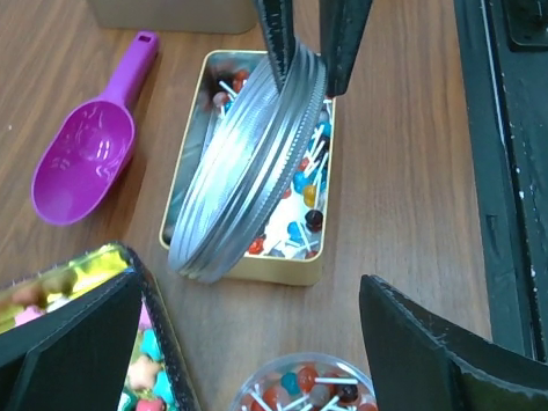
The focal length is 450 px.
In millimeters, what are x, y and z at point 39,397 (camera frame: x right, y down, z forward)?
(-43, 36, 82)

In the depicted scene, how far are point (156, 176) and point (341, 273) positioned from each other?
18.1 centimetres

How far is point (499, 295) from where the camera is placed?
33.1cm

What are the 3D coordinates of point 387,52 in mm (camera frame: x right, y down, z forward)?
(113, -152, 450)

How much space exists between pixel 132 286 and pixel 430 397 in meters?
0.092

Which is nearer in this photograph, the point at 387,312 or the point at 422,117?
the point at 387,312

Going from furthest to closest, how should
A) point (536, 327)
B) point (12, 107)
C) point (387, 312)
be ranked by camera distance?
point (12, 107)
point (536, 327)
point (387, 312)

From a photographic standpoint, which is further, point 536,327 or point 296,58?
point 536,327

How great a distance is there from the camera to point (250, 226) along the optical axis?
0.123 metres

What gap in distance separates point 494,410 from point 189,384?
10.77 inches

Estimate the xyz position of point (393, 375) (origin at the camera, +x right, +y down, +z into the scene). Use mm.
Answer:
(30, 42, 111)

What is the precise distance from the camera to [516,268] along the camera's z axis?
1.116 feet

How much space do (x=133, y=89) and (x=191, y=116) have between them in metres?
0.090

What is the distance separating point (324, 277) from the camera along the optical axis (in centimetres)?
34.4

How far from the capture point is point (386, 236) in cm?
35.6

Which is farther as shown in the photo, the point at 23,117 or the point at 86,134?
the point at 23,117

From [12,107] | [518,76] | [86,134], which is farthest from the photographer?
[12,107]

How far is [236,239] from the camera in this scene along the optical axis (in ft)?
0.409

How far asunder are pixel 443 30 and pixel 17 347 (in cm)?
48.0

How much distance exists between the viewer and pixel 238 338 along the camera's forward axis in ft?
1.072

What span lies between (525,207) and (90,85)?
41.8 centimetres

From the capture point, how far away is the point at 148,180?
0.398 m

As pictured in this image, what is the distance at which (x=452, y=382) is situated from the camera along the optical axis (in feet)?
0.249
